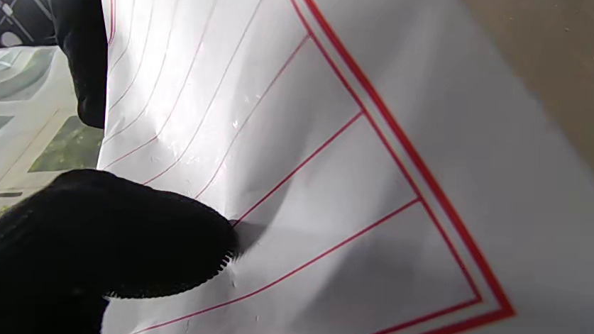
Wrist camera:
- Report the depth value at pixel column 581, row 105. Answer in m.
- 0.329 m.
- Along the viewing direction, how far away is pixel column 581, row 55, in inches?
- 12.6 in.
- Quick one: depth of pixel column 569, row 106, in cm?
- 34.5 cm.
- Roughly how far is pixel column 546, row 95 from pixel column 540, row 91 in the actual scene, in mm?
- 12 mm.
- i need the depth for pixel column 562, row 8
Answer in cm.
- 33.3 cm.
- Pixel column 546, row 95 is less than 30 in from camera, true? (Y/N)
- Y.
